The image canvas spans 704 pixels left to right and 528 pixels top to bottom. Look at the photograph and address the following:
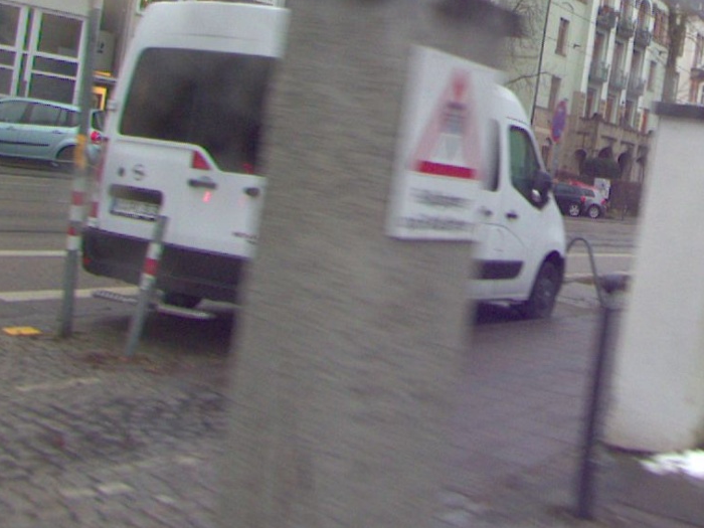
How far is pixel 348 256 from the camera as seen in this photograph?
2.78 metres

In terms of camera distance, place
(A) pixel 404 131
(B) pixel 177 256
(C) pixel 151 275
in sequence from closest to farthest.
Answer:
(A) pixel 404 131 → (C) pixel 151 275 → (B) pixel 177 256

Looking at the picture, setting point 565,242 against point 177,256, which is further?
point 565,242

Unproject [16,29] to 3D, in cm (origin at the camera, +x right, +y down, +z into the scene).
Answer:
(-1140, -800, 3787)

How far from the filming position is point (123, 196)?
7.88 metres

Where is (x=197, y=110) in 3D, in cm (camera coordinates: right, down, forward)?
(-111, -112, 780)

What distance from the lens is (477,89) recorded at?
9.65 feet

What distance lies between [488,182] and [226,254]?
469 cm

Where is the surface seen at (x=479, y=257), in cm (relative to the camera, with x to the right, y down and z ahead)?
(40, -2, 311)

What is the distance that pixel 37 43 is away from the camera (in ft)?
112

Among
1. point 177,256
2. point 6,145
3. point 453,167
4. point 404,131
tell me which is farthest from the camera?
point 6,145

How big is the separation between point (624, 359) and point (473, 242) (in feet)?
20.1

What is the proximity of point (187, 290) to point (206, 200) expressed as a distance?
2.18 ft

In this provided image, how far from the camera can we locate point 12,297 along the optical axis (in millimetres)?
9168

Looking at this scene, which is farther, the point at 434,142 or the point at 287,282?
the point at 287,282

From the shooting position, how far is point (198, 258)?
759 centimetres

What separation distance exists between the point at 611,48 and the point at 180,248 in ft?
194

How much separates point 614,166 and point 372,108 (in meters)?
55.0

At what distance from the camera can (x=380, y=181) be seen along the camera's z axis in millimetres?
2729

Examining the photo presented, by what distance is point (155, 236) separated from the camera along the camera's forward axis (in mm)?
7979

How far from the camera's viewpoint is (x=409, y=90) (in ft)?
8.85

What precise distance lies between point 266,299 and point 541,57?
170ft

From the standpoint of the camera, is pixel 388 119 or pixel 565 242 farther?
pixel 565 242
